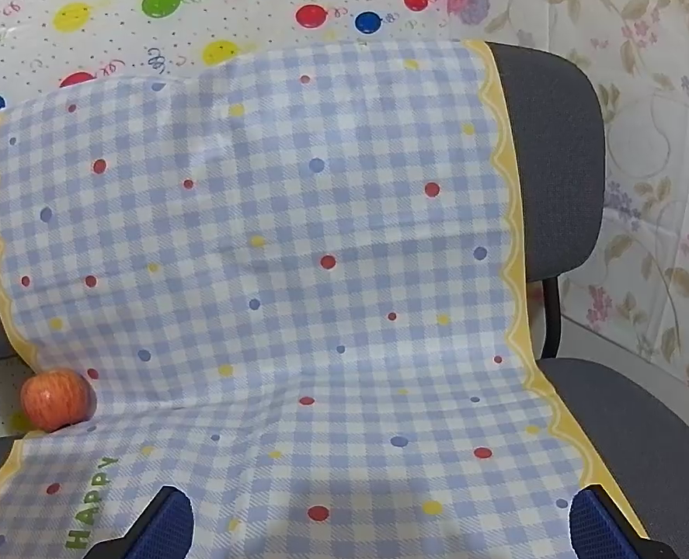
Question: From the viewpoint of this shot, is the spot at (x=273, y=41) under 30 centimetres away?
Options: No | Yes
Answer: No

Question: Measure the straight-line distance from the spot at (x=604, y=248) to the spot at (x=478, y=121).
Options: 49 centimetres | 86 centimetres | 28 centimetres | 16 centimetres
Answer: 28 centimetres

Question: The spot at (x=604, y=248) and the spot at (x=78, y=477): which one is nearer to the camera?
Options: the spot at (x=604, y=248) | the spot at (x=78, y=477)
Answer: the spot at (x=78, y=477)

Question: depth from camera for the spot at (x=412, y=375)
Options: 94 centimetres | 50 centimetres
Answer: 50 centimetres

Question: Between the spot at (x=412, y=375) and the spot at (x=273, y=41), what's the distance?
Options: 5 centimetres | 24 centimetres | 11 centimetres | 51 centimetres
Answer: 51 centimetres

